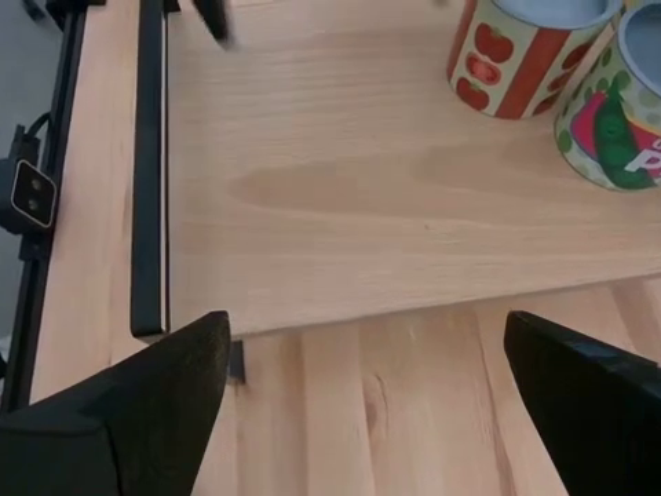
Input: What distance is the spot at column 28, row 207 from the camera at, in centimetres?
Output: roughly 33.5 cm
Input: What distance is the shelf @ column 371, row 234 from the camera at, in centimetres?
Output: roughly 20.6 cm
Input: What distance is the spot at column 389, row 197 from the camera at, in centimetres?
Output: roughly 21.4 cm
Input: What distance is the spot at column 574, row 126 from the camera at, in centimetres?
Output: roughly 21.0 cm
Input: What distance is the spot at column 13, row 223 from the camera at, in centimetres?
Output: roughly 33.6 cm
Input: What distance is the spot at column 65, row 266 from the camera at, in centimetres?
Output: roughly 35.7 cm
